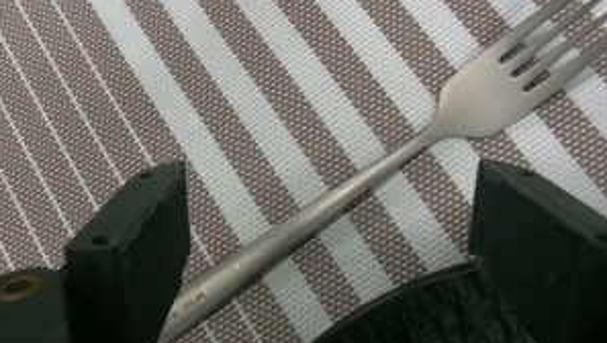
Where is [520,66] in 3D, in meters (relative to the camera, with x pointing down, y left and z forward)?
(-0.035, -0.072, 0.147)

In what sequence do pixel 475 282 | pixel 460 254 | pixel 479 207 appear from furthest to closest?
pixel 460 254 → pixel 475 282 → pixel 479 207

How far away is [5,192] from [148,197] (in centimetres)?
11.8

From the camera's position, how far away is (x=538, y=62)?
0.483 ft

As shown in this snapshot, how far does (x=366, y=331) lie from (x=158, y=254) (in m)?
0.07

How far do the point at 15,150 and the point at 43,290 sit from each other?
13.2 cm

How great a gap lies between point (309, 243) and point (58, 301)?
0.10 m

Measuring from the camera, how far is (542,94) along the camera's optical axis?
0.477 ft

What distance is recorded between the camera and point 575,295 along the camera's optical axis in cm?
6.9

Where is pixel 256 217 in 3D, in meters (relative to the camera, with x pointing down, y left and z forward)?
(0.016, 0.016, 0.152)

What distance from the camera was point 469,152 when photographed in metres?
0.15

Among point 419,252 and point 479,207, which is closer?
point 479,207

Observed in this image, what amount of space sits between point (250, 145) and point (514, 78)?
0.09 m

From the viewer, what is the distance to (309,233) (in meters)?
0.15

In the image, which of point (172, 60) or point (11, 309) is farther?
point (172, 60)

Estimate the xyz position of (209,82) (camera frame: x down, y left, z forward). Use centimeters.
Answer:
(-3.3, 3.4, 16.1)

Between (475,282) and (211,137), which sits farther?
(211,137)

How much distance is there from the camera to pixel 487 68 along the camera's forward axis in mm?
148

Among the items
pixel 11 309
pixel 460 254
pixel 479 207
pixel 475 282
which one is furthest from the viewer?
pixel 460 254

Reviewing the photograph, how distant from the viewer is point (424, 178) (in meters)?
0.15

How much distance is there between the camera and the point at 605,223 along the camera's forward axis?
0.233 ft

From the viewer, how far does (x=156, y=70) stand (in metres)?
0.16
